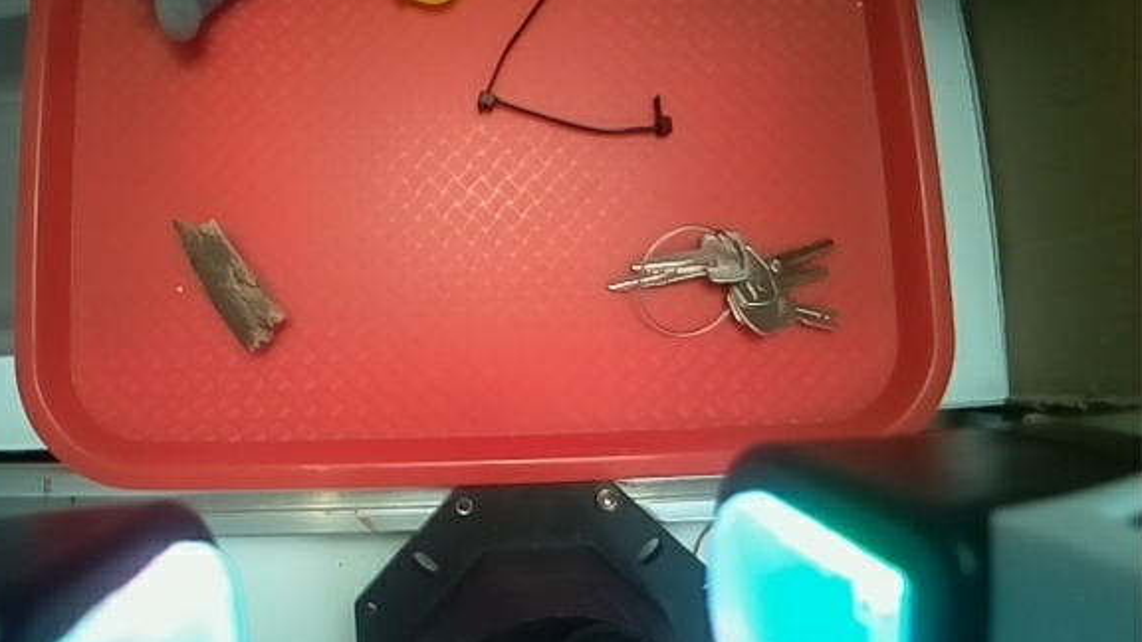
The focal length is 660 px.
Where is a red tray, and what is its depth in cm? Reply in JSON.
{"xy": [474, 442], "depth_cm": 28.1}
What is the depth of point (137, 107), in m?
0.295
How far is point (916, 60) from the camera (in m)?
0.284
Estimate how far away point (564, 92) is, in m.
0.296
